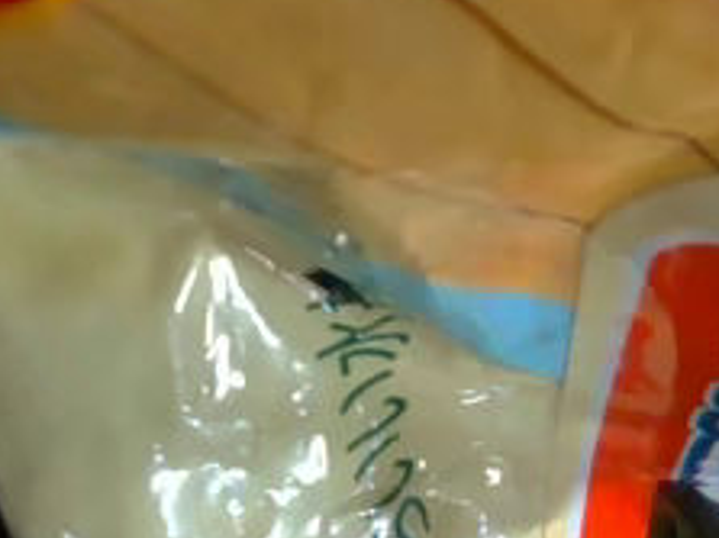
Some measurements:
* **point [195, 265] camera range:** 78 mm
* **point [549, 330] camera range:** 93 mm
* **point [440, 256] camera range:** 85 mm
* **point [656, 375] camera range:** 101 mm
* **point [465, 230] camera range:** 85 mm
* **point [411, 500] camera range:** 93 mm
